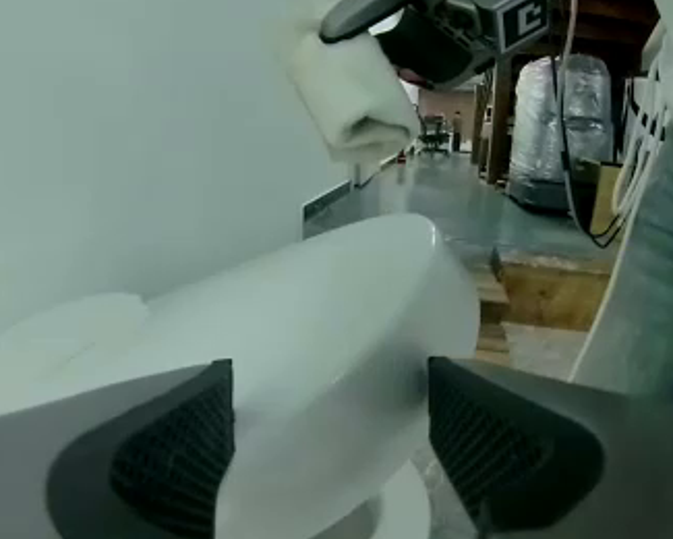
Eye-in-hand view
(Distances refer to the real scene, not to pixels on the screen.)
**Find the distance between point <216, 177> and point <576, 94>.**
2.20 m.

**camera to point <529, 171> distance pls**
1.89 m.

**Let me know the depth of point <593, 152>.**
1.63 m.

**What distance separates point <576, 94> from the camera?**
1.53 m.

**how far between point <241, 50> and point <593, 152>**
2.17 m.

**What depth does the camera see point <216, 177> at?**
0.93 m.

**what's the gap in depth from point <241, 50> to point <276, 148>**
0.36 m.

